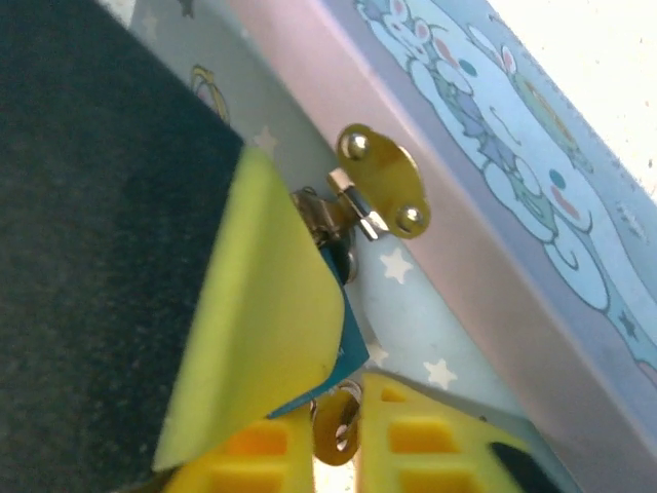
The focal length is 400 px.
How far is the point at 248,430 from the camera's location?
72 mm

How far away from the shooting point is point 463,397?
0.078m

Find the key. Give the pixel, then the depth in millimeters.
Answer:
(335,437), 85 millimeters

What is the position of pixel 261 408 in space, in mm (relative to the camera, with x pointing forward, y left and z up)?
(52, 9, -21)

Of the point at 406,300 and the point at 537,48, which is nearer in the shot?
the point at 406,300

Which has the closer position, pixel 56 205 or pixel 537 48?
pixel 56 205

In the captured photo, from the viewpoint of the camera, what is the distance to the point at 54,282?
3.5 centimetres

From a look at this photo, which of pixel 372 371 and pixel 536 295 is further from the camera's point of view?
pixel 372 371

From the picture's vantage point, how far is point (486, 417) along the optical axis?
7.6 cm

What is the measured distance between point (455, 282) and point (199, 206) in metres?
0.043

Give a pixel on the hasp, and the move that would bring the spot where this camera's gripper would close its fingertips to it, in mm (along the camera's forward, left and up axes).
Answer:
(380,185), offset (-27, -7, 45)

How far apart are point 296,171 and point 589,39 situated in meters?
0.269

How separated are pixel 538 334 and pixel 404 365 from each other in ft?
0.101

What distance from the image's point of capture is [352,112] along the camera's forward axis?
0.066 m

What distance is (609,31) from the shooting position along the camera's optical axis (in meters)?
0.262

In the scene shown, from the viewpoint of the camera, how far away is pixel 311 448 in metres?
0.063

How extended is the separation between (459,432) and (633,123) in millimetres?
270

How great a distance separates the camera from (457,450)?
0.062m

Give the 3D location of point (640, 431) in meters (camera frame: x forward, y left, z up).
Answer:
(0.059, -0.046, -0.027)
